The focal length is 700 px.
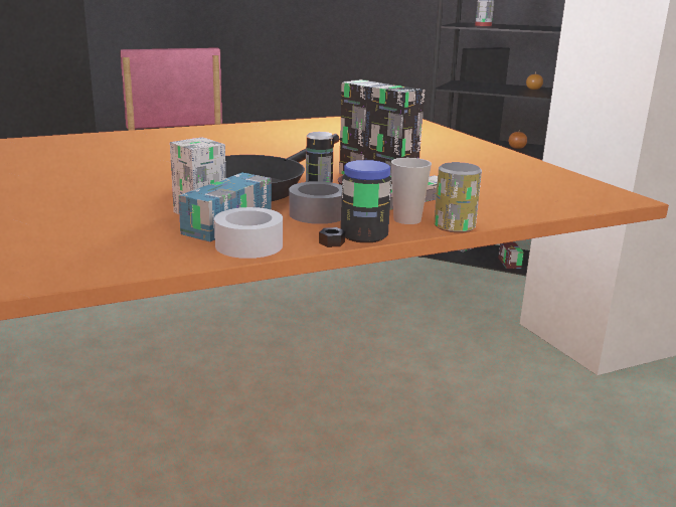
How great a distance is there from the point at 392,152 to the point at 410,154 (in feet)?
0.127

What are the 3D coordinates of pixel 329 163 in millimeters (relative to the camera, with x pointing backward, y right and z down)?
(-1345, -16, -172)

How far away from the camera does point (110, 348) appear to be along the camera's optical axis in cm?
229.2

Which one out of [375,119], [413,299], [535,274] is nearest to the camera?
[375,119]

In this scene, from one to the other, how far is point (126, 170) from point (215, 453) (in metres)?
0.763

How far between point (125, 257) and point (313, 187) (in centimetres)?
39.7

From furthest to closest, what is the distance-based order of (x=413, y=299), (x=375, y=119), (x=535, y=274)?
1. (x=413, y=299)
2. (x=535, y=274)
3. (x=375, y=119)

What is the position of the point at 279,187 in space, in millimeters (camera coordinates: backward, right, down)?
(-1361, -114, -128)

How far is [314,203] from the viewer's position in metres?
1.252

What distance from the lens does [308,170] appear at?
53.21 inches

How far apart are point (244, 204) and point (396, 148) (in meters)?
0.385

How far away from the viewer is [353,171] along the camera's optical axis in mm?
1143

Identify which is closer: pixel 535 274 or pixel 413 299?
pixel 535 274

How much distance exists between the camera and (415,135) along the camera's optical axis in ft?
4.807

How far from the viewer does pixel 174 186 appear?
127.7cm

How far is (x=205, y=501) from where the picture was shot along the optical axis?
1.647 metres

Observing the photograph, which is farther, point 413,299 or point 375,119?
point 413,299

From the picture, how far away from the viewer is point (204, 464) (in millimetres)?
1772

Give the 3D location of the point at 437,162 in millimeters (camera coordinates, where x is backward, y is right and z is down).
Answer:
(-1707, 238, -219)

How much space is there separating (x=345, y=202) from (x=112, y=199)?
494 mm

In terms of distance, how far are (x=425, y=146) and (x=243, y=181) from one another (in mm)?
743

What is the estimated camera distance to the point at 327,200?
1.252 metres
